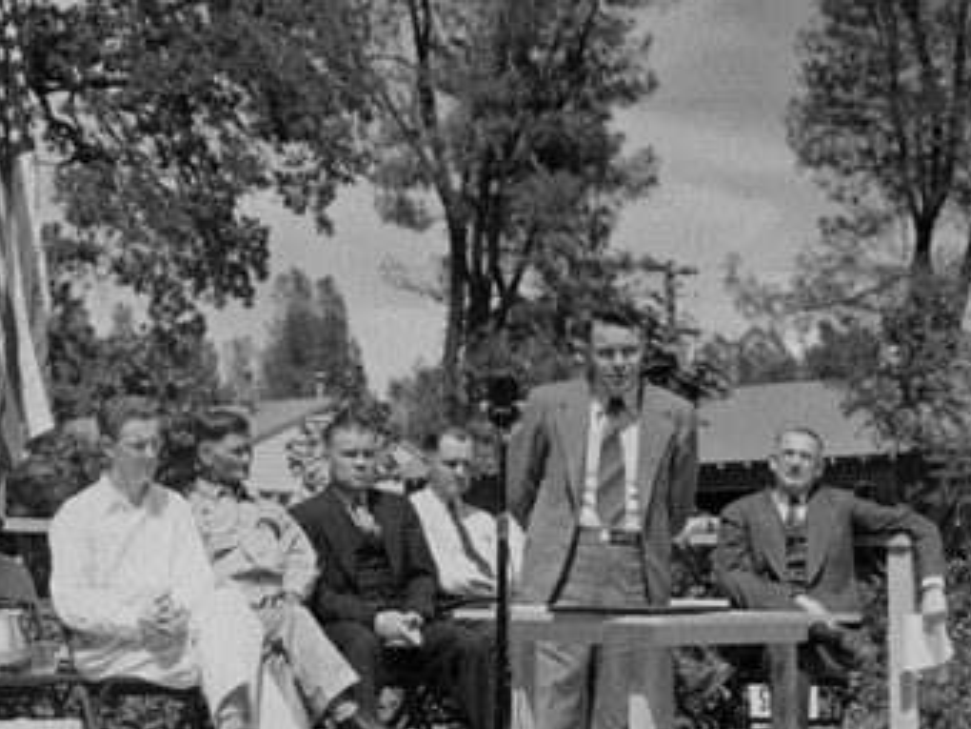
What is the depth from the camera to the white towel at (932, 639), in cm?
640.6
